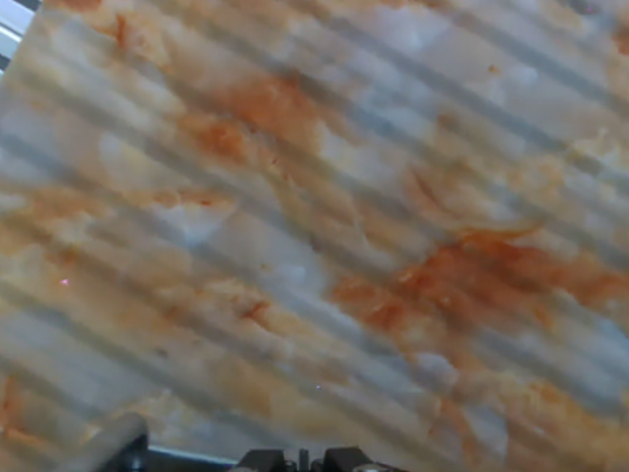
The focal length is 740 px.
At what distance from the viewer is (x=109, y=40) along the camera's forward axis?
0.461 meters

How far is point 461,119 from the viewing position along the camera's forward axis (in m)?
0.458

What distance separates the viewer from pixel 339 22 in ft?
1.508

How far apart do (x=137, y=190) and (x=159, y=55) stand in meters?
0.083

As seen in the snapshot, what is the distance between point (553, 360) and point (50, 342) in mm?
310

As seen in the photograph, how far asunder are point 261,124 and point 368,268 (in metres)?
0.110

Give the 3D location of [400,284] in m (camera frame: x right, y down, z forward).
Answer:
(0.053, 0.030, 0.457)

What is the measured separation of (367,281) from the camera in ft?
1.501

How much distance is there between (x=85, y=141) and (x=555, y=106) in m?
0.287

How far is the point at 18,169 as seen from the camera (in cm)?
46.1

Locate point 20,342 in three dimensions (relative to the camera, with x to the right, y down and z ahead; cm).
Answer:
(-18.1, 6.6, 45.8)

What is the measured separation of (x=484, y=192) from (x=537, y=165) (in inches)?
1.40

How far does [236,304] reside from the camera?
45.8 cm

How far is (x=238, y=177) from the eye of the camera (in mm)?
459

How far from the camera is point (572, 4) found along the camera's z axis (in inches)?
18.05

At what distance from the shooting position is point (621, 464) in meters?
0.453

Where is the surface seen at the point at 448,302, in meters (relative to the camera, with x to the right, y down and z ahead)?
(0.082, 0.041, 0.457)

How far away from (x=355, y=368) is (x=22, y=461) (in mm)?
214
